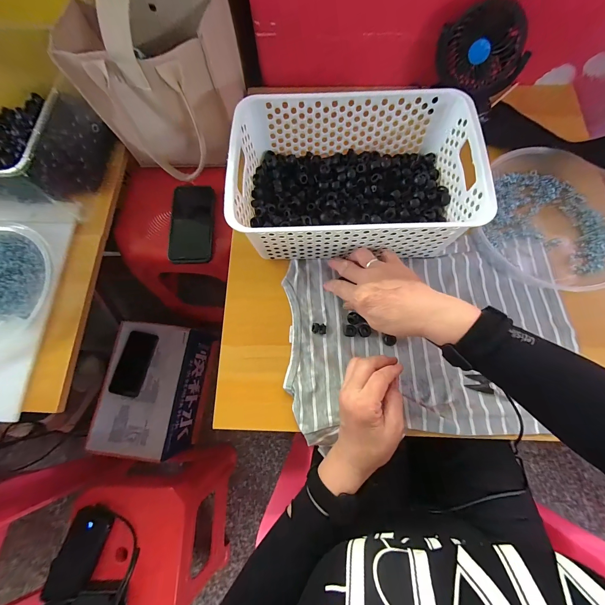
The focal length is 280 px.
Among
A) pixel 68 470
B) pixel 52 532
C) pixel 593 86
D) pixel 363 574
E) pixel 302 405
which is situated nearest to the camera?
pixel 363 574

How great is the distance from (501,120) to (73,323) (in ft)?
2.880

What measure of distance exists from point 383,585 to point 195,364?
690 millimetres

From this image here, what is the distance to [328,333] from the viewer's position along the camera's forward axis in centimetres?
39.9

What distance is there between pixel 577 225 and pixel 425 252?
256 mm

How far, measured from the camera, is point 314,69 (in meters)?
0.494

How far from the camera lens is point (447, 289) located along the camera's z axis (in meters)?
0.409

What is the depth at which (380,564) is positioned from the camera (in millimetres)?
231

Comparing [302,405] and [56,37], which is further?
[56,37]

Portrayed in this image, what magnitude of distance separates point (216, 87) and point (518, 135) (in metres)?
0.566

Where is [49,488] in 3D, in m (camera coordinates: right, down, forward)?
(-0.555, 0.407, 0.615)

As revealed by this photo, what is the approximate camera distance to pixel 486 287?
410 mm

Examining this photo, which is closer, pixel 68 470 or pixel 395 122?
pixel 395 122

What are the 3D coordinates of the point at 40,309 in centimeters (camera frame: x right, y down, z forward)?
(-42.4, 1.2, 45.4)

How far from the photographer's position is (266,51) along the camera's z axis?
0.480m

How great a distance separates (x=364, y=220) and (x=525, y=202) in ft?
0.869

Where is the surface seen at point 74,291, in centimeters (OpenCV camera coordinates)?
(-38.3, -1.8, 47.3)

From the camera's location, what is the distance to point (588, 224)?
42.5 cm

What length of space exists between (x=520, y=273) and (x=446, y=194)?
160mm

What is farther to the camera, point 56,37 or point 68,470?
point 68,470

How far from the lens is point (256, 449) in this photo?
2.822 feet

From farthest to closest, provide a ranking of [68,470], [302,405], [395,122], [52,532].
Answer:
1. [52,532]
2. [68,470]
3. [395,122]
4. [302,405]

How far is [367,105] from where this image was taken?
385 mm
